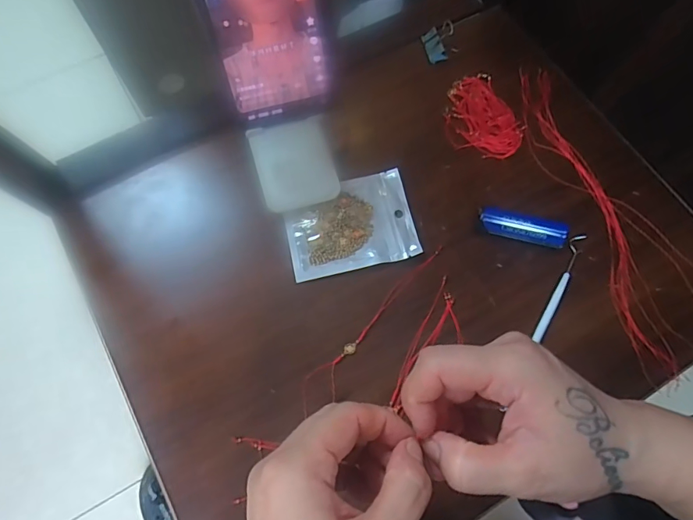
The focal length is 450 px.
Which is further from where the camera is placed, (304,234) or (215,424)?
(304,234)

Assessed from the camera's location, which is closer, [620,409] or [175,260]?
[620,409]

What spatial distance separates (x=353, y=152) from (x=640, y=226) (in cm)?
25.7

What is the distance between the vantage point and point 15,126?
49.8 cm

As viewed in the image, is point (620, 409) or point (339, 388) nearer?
point (620, 409)

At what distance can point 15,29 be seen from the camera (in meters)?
0.480

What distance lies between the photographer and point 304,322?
362mm

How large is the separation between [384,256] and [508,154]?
153 millimetres

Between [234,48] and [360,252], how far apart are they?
18.0 cm

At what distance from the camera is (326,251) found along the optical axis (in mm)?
379

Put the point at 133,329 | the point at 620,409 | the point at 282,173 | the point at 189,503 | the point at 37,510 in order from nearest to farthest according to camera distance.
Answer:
the point at 620,409 → the point at 189,503 → the point at 133,329 → the point at 282,173 → the point at 37,510

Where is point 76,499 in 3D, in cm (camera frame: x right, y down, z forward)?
(-40.4, 35.7, 67.7)

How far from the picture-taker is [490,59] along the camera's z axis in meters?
0.448

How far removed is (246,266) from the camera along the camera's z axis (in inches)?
14.83

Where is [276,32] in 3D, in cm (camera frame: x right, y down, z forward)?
(-5.0, -16.2, 32.3)

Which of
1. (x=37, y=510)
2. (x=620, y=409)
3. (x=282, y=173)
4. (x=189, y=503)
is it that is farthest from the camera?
(x=37, y=510)

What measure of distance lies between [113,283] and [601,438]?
349 mm

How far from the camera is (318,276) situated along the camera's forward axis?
1.227 feet

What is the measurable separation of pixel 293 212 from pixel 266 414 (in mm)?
165

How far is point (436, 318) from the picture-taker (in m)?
0.365

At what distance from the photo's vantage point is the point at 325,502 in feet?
0.630

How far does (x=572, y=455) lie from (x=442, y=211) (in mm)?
228

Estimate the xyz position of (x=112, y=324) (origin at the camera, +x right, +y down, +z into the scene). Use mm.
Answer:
(-183, 50, 354)
